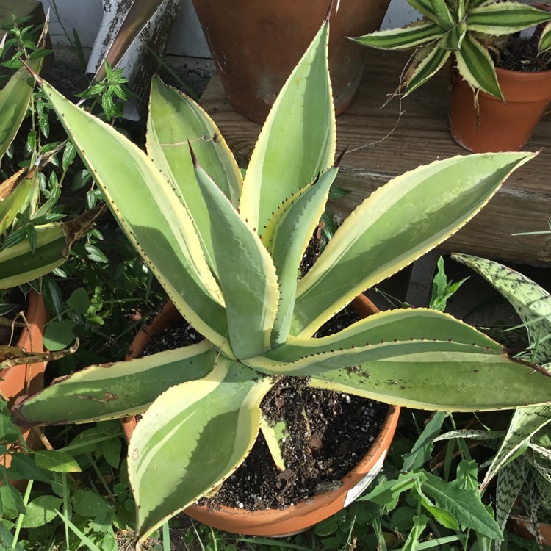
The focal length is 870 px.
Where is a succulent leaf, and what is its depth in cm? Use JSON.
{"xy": [150, 222], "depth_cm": 90.0}
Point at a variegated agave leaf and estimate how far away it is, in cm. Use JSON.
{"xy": [397, 230], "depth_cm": 89.5}
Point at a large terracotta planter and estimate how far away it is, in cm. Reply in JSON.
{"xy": [303, 508], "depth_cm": 93.3}
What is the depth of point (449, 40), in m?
1.00
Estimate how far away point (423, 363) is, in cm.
87.7
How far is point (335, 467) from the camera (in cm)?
97.5
